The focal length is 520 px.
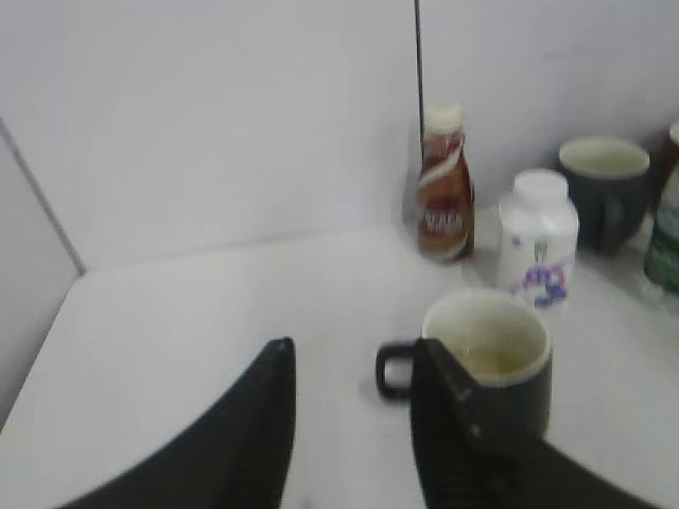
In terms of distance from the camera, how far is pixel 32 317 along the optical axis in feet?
1.63

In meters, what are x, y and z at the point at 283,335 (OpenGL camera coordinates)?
(-0.051, -0.089, -0.471)

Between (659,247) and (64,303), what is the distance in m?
0.56

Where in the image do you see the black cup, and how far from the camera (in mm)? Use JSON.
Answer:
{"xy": [499, 355], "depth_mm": 385}

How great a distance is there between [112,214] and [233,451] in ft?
1.73

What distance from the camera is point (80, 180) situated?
52.3 centimetres

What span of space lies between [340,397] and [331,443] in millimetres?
40

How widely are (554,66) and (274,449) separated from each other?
20.47 inches

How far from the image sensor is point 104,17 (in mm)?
439

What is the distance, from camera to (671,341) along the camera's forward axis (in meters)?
0.42

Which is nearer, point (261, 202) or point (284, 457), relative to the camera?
point (284, 457)

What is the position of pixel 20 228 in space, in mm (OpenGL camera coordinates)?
(-299, 8, -493)

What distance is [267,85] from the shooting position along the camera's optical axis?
0.49 m

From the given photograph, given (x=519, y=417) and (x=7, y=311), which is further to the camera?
(x=7, y=311)

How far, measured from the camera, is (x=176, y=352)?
0.47 metres

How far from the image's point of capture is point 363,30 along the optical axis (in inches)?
18.47

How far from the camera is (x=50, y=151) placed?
503mm

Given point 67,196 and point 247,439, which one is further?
point 67,196
